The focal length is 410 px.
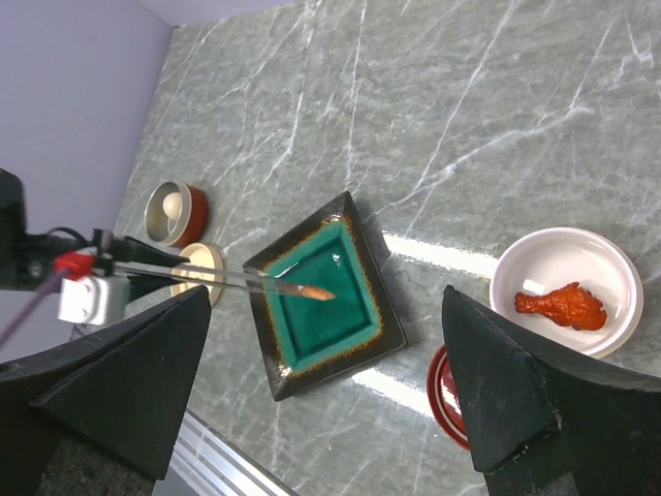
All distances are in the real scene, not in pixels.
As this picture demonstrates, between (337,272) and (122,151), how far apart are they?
2.197 feet

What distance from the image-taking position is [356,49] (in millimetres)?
589

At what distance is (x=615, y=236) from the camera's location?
368 mm

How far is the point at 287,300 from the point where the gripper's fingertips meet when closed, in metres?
0.421

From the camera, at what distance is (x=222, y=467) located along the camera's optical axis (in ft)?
1.921

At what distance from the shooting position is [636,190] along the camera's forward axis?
36.5 centimetres

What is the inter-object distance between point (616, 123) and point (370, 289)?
0.300 m

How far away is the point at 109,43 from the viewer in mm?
853

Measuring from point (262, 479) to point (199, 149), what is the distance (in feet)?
1.869

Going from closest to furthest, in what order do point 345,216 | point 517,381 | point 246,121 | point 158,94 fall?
1. point 517,381
2. point 345,216
3. point 246,121
4. point 158,94

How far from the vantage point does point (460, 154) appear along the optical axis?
1.538 feet

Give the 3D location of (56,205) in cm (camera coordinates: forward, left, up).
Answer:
(83.2, 58.4, 8.5)

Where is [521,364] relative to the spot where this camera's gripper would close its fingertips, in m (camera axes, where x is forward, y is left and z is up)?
(-0.066, -0.043, -0.006)

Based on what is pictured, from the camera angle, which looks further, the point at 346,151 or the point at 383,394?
the point at 346,151

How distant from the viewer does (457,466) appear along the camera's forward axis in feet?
1.337

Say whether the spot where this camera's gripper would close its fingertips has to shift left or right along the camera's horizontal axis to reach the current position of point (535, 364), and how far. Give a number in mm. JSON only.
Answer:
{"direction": "right", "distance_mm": 44}

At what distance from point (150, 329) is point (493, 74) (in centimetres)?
47.8

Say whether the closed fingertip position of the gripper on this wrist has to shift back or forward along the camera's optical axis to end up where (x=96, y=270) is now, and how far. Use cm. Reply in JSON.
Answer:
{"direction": "forward", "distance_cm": 18.2}

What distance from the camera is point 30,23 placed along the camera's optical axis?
2.453 feet

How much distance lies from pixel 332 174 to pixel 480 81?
0.221 meters

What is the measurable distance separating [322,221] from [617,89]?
34.9 cm

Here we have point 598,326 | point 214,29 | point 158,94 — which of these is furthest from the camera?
point 158,94

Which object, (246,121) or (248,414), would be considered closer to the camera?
(248,414)

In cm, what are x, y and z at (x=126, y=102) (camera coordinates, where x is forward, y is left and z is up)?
(89.9, 47.2, 31.9)

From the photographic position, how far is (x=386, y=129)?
1.750ft

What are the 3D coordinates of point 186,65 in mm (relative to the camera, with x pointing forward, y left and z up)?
(853, 321, 381)

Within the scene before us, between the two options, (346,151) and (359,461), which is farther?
(346,151)
